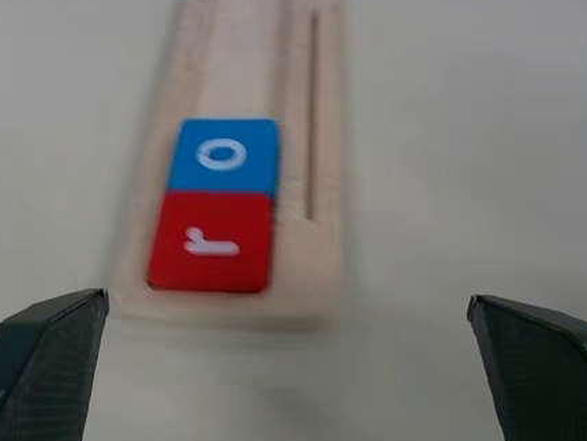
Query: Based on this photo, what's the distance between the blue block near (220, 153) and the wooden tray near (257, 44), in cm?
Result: 7.4
